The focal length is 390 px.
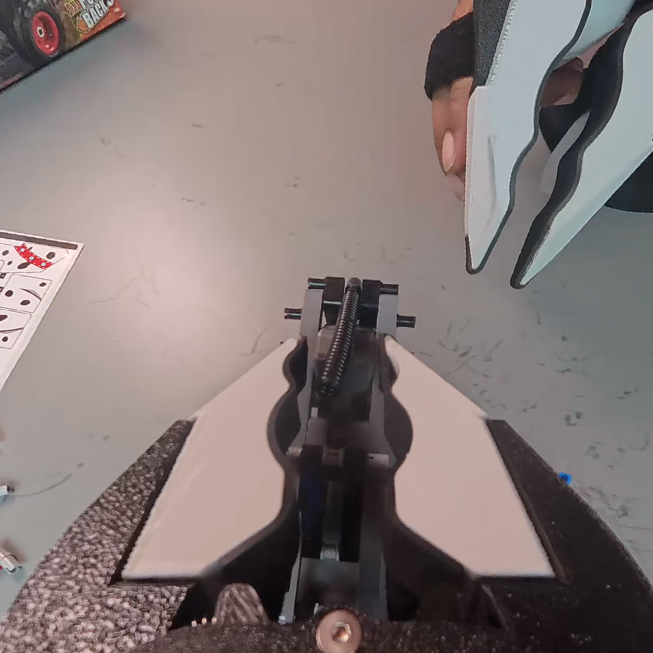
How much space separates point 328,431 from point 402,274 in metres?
0.127

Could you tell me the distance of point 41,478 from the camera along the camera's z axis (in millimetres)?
192

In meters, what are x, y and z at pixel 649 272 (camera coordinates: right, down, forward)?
(0.192, -0.030, 0.226)

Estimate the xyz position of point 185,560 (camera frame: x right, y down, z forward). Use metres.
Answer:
(-0.023, 0.039, 0.061)

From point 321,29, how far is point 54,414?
14.41 inches

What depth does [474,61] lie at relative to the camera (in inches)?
6.11

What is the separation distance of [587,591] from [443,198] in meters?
0.252

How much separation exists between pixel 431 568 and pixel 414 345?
15.8 centimetres

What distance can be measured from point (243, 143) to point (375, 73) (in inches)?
4.87

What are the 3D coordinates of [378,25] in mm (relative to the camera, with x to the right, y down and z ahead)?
(48, -249, 374)

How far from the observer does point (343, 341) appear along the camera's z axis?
5.62 inches

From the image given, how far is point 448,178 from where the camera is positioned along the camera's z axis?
27.8cm

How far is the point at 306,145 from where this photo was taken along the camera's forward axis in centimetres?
30.5

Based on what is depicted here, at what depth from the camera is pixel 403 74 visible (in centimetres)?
33.8

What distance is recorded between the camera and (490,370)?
203 mm

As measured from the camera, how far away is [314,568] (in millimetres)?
154

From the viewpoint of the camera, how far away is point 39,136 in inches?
12.92
